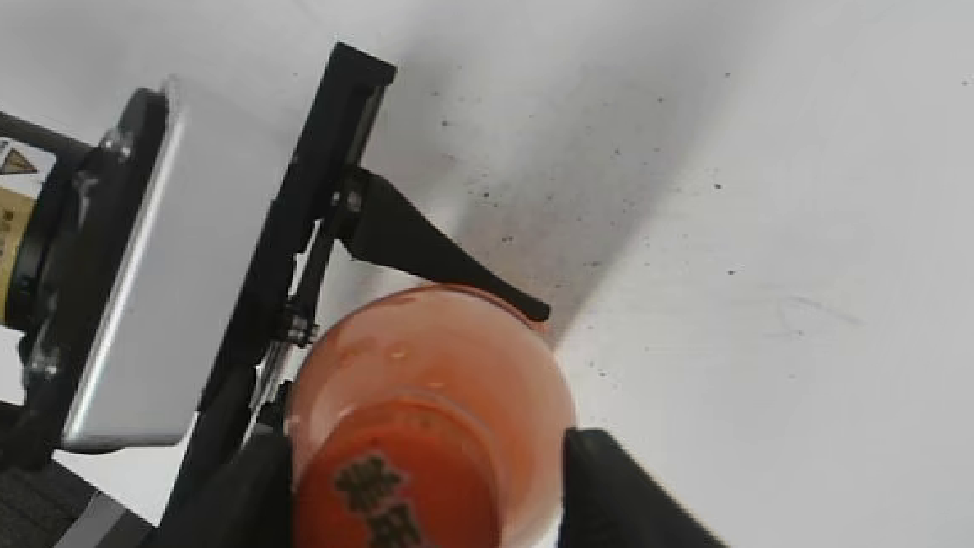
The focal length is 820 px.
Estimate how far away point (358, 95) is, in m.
0.23
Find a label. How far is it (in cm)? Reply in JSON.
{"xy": [14, 171], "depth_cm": 20.4}
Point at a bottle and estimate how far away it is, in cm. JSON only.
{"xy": [428, 422], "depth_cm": 10.8}
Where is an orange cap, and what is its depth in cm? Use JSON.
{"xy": [395, 511], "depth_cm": 10.4}
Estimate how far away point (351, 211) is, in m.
0.23
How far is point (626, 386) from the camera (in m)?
0.34
